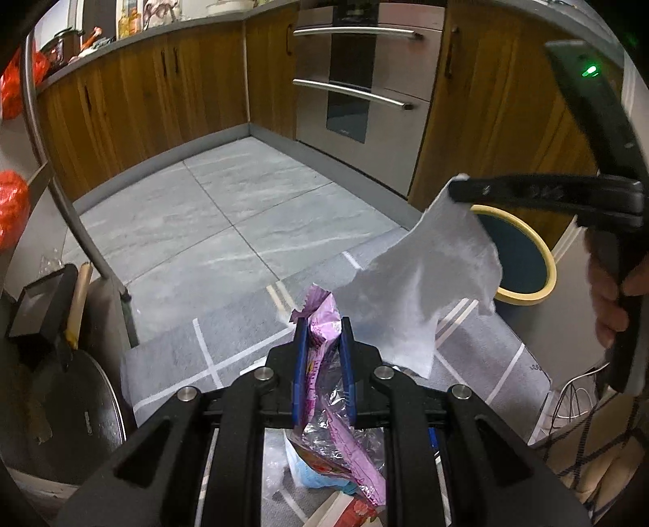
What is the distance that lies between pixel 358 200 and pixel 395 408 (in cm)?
88.5

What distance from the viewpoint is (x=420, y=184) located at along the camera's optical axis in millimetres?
654

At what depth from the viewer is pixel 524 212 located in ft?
1.419

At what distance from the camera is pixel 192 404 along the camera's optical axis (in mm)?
61

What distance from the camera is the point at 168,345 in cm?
27.1

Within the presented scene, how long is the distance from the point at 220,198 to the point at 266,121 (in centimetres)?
55.1

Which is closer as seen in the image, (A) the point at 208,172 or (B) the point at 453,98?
(B) the point at 453,98

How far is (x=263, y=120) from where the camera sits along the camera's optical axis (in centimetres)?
113.2

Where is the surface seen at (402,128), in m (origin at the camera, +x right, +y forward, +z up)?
(0.225, 0.597, 0.384)

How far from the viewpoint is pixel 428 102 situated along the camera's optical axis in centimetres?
48.9

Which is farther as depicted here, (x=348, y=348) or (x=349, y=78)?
(x=349, y=78)

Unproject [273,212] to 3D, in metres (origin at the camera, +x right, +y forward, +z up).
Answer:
(-0.165, 0.826, 0.181)

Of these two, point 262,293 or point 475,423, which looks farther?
point 262,293

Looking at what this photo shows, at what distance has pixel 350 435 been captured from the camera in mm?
96

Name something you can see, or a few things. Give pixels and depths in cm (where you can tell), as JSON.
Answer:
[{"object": "white tissue", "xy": [422, 284]}, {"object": "oven", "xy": [357, 81], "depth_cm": 60.8}, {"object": "yellow-rimmed blue bin", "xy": [523, 260], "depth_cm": 41.6}, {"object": "metal rack leg", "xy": [80, 227]}, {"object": "crumpled purple snack wrapper", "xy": [324, 388], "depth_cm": 10.4}, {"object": "grey mat", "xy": [170, 356], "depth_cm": 26.1}]

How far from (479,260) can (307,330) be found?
0.161 metres

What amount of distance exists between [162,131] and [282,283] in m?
1.186

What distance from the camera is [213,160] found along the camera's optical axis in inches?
43.74
